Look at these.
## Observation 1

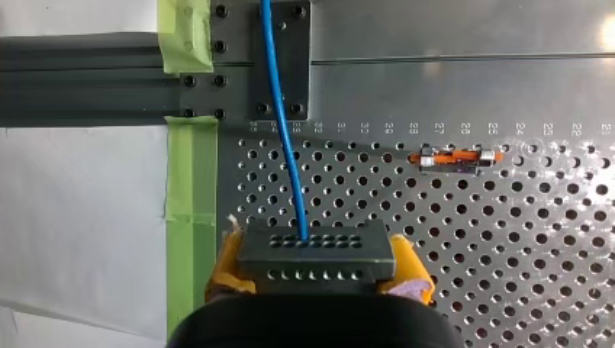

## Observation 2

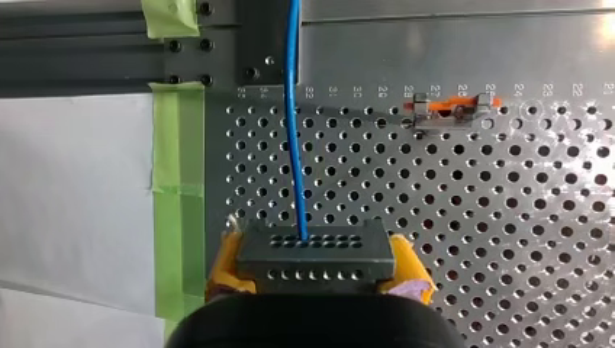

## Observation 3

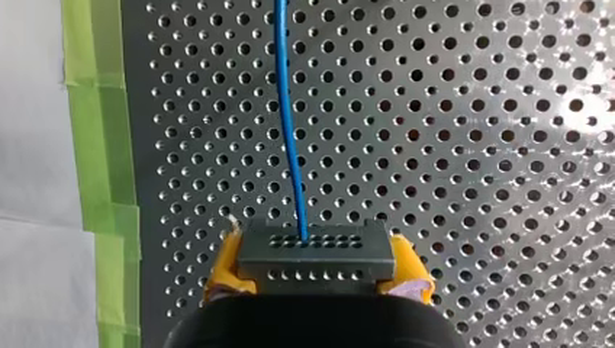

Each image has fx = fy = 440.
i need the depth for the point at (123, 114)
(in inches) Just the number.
13.3

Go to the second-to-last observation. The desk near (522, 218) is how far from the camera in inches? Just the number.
13.3

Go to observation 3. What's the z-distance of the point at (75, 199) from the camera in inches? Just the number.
14.2

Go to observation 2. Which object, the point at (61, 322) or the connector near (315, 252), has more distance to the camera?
point at (61, 322)

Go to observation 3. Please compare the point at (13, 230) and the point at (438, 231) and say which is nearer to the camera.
point at (438, 231)

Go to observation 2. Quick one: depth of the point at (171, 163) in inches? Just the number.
15.6

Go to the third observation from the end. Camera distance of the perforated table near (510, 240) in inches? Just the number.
13.8

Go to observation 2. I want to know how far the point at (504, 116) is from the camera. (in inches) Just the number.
13.0

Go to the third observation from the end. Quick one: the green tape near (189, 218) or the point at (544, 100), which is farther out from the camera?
green tape near (189, 218)

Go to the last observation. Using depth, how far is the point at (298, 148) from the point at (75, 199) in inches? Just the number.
7.6

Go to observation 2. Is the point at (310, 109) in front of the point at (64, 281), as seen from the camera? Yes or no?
Yes.

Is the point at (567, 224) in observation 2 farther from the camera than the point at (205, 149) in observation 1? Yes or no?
No.

